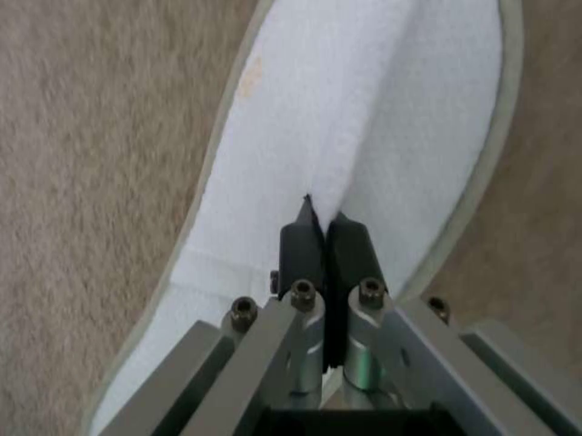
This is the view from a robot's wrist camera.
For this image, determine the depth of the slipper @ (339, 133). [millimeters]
131 mm.
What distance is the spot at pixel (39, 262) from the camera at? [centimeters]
20.1 cm.
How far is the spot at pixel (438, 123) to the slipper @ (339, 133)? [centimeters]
5.0 cm.
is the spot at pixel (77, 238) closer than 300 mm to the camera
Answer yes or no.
Yes.
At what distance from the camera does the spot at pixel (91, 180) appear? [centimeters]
19.6 cm.
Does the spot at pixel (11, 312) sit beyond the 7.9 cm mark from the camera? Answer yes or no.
Yes.
